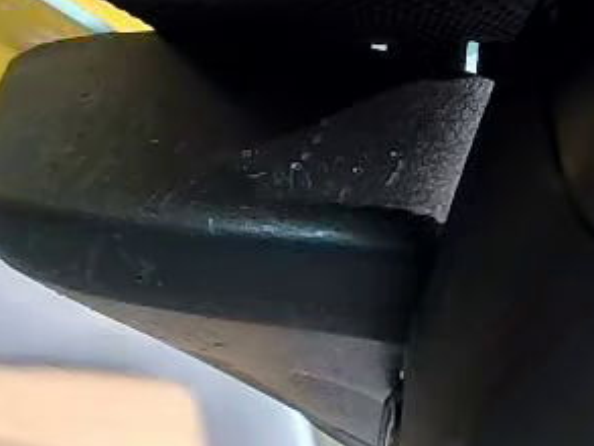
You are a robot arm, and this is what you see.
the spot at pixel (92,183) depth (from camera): 3.3 in
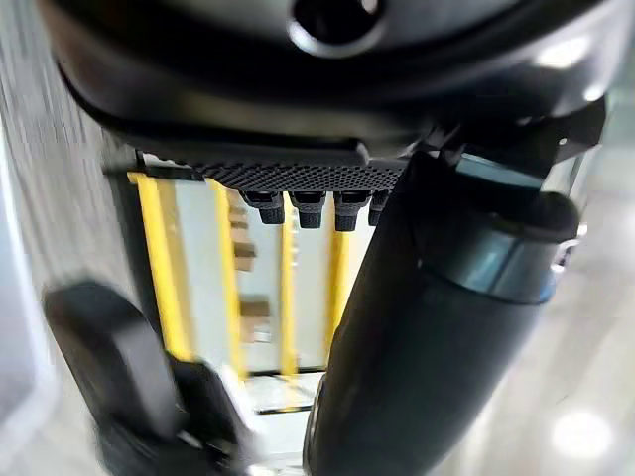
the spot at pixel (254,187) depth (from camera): 4.0 in
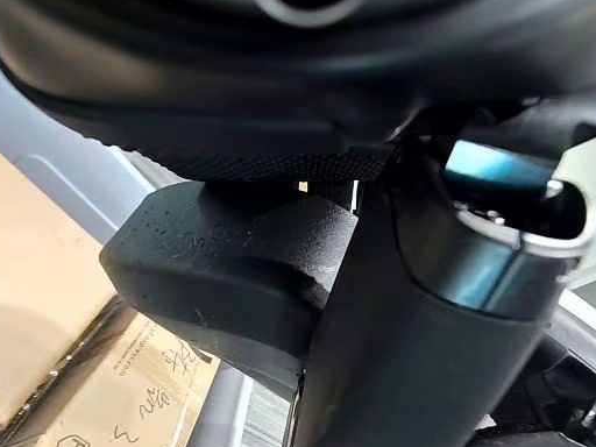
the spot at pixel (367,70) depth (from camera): 1.8 in
